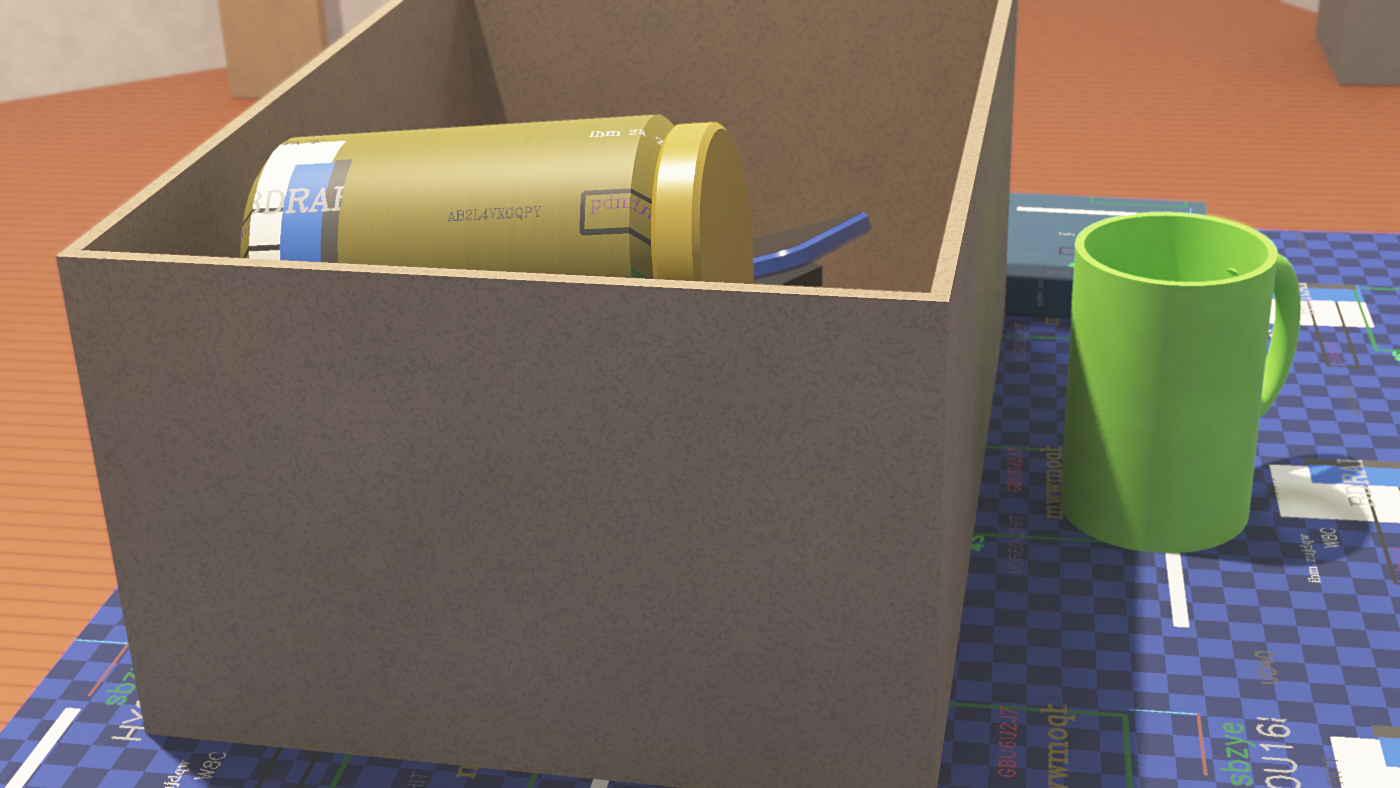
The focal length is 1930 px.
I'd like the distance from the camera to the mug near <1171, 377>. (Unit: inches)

About 27.3 inches.

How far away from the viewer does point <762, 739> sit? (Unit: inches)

Approximately 23.3 inches.

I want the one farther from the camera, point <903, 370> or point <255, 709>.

Point <255, 709> is the more distant one.

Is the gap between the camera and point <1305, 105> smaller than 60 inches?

no

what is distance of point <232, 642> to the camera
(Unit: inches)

Its depth is about 24.3 inches.

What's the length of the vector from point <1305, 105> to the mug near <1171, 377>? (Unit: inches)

The distance is about 114.6 inches.

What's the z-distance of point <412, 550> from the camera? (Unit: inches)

Point <412, 550> sits about 23.1 inches away.

